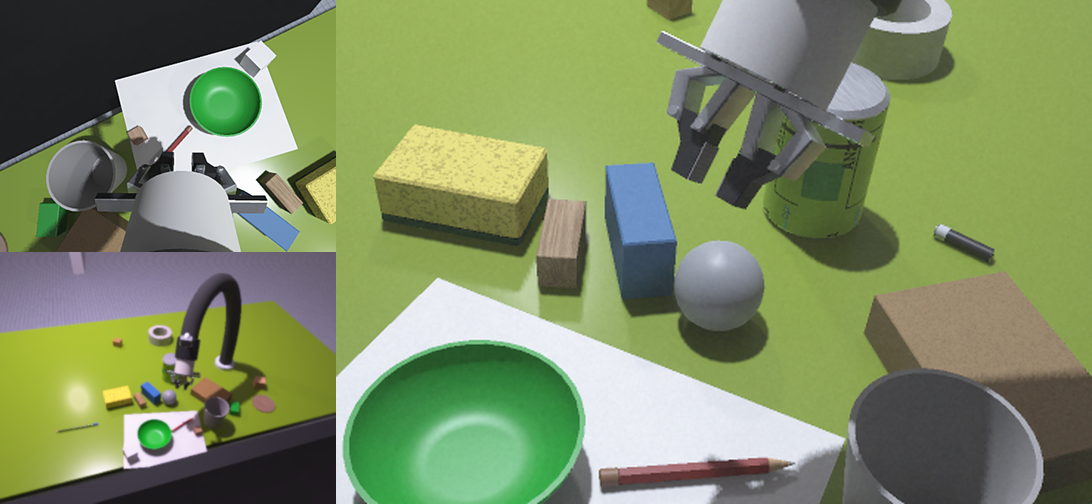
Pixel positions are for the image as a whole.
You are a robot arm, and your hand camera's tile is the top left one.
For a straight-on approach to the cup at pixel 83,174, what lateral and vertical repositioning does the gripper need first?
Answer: Left by 0.161 m and down by 0.111 m
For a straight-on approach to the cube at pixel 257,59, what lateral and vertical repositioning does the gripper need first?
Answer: Right by 0.124 m and up by 0.049 m
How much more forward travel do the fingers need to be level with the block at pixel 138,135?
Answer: 0.144 m
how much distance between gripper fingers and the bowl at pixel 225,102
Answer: 0.212 m
